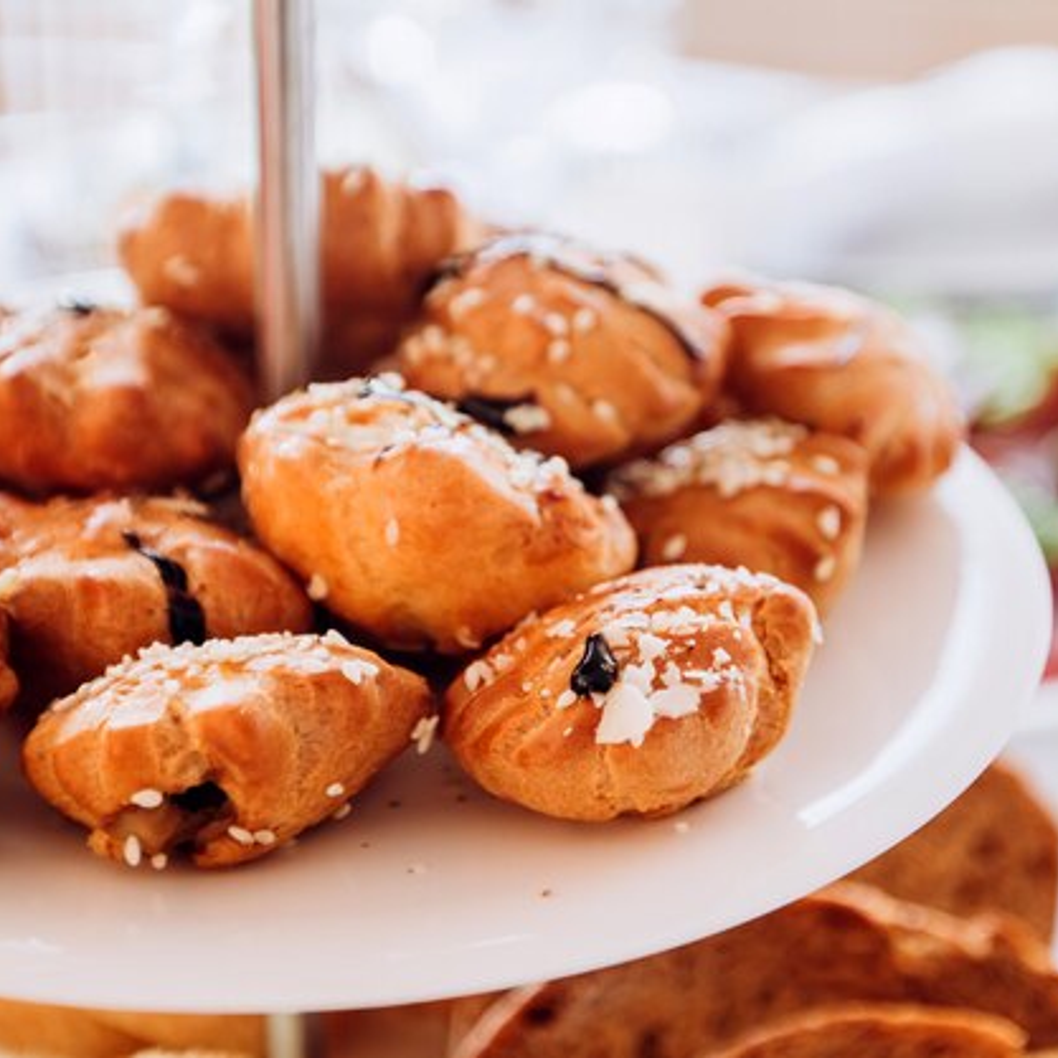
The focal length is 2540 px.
| camera proximity the toasted bread slice at pixel (980,856) vs the empanada with sesame seeds at pixel (222,744) | the empanada with sesame seeds |
| the empanada with sesame seeds at pixel (222,744) span | 5.6 centimeters |
